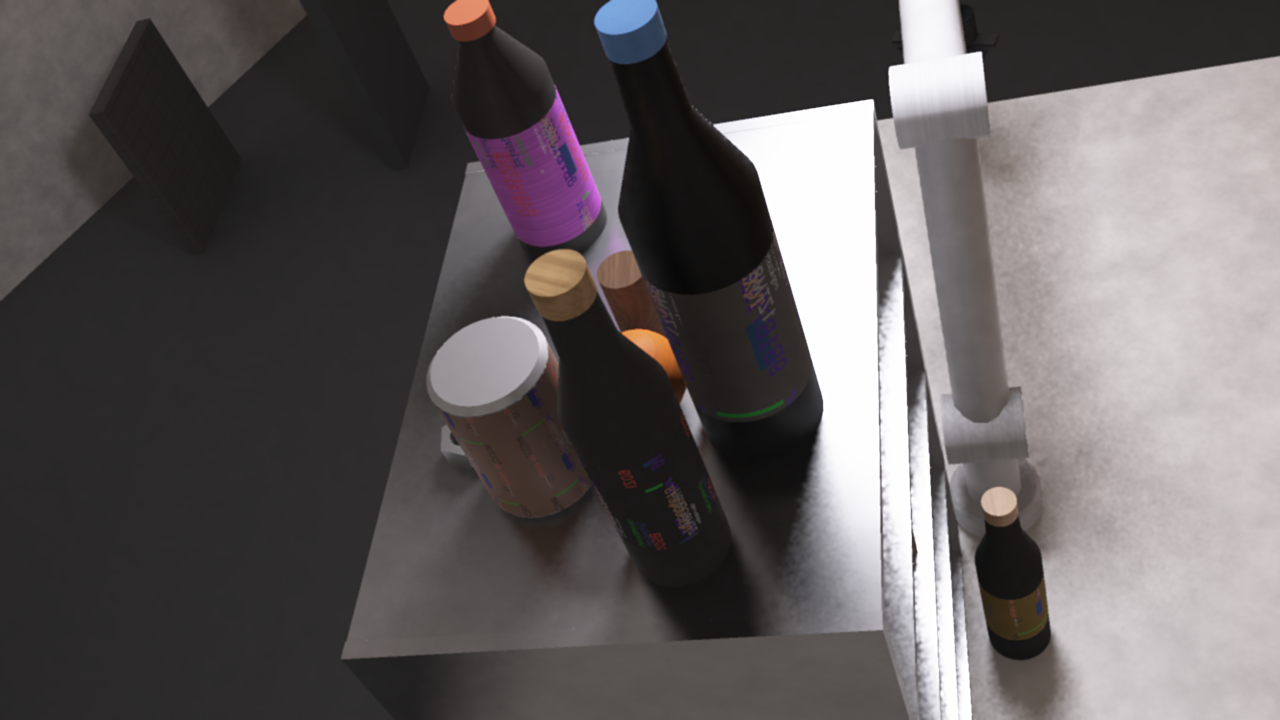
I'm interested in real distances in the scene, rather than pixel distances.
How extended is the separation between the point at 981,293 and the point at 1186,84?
2.374 ft

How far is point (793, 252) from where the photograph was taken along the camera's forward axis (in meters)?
0.94

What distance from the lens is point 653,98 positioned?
659mm

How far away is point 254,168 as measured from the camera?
3.57 meters

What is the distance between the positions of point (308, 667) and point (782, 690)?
186.8cm

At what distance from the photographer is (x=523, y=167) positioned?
93.6cm

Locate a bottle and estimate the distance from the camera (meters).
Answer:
[1011,580], 1.254 meters

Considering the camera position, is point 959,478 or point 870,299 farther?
point 959,478

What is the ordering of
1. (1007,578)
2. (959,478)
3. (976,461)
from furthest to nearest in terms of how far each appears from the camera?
1. (959,478)
2. (976,461)
3. (1007,578)

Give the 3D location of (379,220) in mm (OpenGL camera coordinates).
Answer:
(-614, 329, -3289)

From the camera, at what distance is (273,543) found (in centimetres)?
272.2

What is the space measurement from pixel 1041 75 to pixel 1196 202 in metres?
1.39

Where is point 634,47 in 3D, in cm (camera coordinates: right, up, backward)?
(-0.3, 14.3, -63.7)

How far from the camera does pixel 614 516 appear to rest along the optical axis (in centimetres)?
75.5

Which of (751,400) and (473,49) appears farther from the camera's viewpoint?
(473,49)

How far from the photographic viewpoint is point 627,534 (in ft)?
2.51

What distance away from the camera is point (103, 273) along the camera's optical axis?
3460mm

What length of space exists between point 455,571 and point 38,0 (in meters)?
3.02
